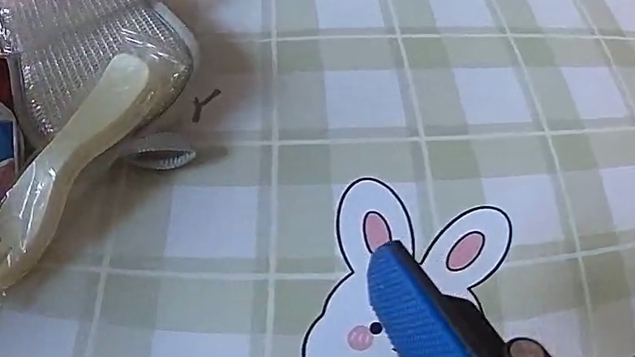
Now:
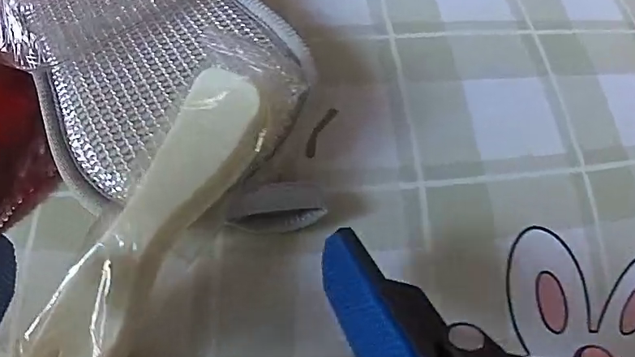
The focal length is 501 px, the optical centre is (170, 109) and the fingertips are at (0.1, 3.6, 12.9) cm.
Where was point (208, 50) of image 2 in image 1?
[128, 45]
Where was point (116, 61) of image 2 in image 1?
[65, 52]
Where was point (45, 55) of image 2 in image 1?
[16, 46]
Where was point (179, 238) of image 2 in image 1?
[86, 168]
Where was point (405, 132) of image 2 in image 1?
[270, 106]
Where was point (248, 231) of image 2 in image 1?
[140, 166]
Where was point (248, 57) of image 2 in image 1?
[153, 49]
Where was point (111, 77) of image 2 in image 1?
[60, 62]
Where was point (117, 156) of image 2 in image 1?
[57, 115]
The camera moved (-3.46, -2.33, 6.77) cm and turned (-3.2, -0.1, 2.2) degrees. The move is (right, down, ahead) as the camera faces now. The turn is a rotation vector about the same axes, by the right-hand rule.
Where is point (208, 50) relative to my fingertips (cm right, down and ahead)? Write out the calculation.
In image 1: (128, 45)
Lens distortion: small
With the camera's turn undone = (128, 45) rotated by (3.2, 0.1, -2.2) degrees = (126, 18)
Shift in x = 126 - 208 = -82 px
Pixels from centre = 126 - 170 = -44 px
Depth = (focal length · move right - pixels from centre · move ahead) / shift = (501 · (-3.46) - (-44) · 6.77) / (-82) = (-1733.46 - (-297.88)) / (-82) = -1435.58 / (-82) = 17.5 cm
Right of the camera = (x - centre x) · depth / focal length = (208 - 170) · 17.5 / 501 = 1.3 cm
Down from the camera = (y - centre y) · depth / focal length = (50 - 109) · 17.5 / 501 = -2.1 cm
From the fingertips = (right, down, depth) - fingertips = (1.3, -2.1, 17.5) - (0.1, 3.6, 12.9) = (1.2, -5.7, 4.6) cm
Between the fingers? no
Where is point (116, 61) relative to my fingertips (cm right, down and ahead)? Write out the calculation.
In image 1: (65, 52)
Lens distortion: small
With the camera's turn undone = (65, 52) rotated by (3.2, 0.1, -2.2) degrees = (62, 28)
Shift in x = 62 - 116 = -54 px
Pixels from centre = 62 - 170 = -108 px
Depth = (focal length · move right - pixels from centre · move ahead) / shift = (501 · (-3.46) - (-108) · 6.77) / (-54) = (-1733.46 - (-731.16)) / (-54) = -1002.3 / (-54) = 18.6 cm
Right of the camera = (x - centre x) · depth / focal length = (116 - 170) · 18.6 / 501 = -2.0 cm
Down from the camera = (y - centre y) · depth / focal length = (61 - 109) · 18.6 / 501 = -1.8 cm
From the fingertips = (right, down, depth) - fingertips = (-2.0, -1.8, 18.6) - (0.1, 3.6, 12.9) = (-2.1, -5.4, 5.7) cm
Between the fingers? no
